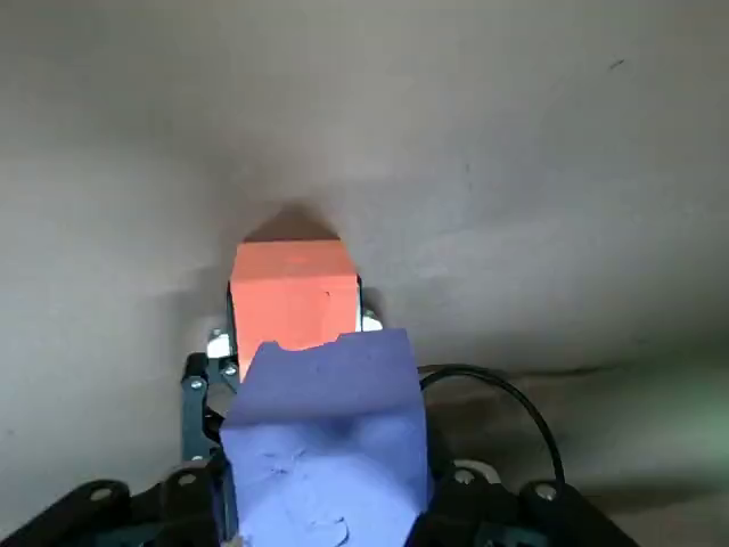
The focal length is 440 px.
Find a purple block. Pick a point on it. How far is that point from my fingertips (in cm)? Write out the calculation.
Where the fingertips would meet: at (341, 430), depth ≈ 15.6 cm
Purple block: at (325, 443), depth ≈ 11.6 cm
Ahead = object depth - fingertip depth = 11.6 - 15.6 = -4.0 cm
Right of the fingertips ≈ -0.2 cm
Down from the fingertips ≈ -1.0 cm
Total distance = sqrt(ahead^2 + right^2 + down^2) = sqrt((-4.0)^2 + (-0.2)^2 + (-1.0)^2) = 4.1 cm
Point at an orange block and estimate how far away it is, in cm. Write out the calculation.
Location: (294, 290)
Edges: (234, 312), (357, 297)
Size in the image = sqrt((357 - 234)^2 + (312 - 297)^2) = 124 px
True size ≈ 5.7 cm
Distance from the camera = focal length * true size / size in the image = 440 * 5.7 / 124 = 20.2 cm
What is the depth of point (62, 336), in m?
0.271
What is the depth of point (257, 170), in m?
0.252
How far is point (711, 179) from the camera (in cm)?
30.0
